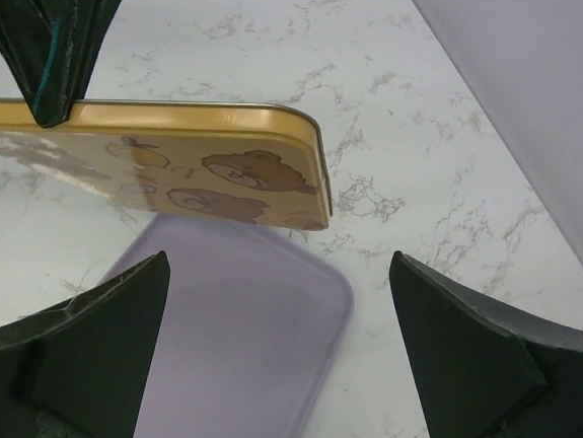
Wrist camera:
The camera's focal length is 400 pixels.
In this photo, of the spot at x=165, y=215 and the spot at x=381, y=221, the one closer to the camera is the spot at x=165, y=215.
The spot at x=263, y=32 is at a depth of 0.585 m.
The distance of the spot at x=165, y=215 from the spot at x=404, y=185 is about 0.299 m.
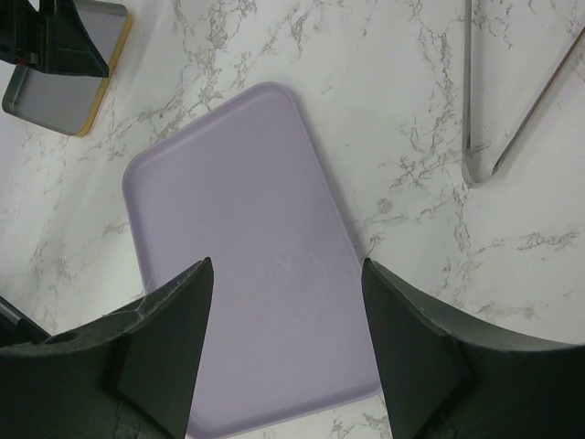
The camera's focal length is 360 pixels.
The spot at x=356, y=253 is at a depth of 0.313 m.
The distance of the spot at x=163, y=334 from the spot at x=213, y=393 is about 0.284 m.
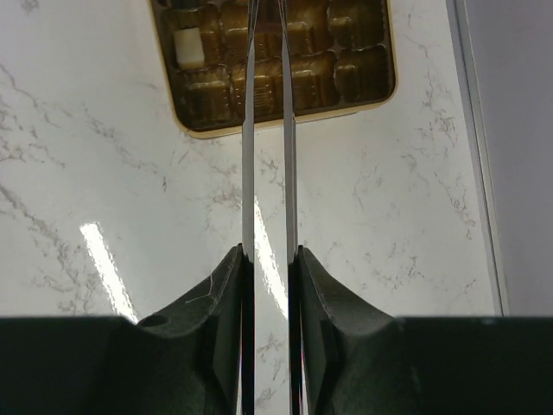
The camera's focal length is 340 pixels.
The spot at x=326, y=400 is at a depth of 0.071 m.
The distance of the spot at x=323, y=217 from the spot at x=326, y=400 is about 0.273 m.
